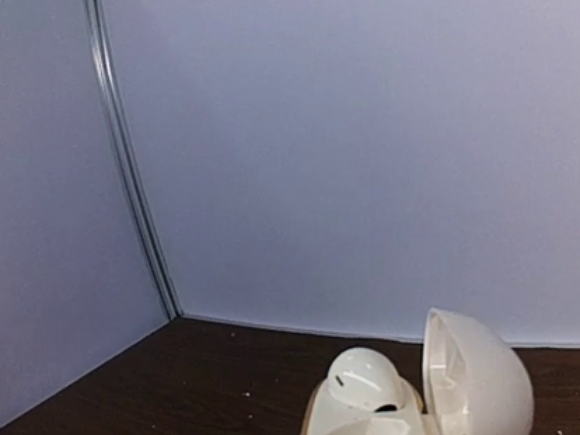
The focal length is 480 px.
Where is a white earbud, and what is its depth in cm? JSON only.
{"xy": [364, 379], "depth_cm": 8.9}
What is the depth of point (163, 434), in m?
0.547
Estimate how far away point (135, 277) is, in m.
0.929
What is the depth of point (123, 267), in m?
0.906
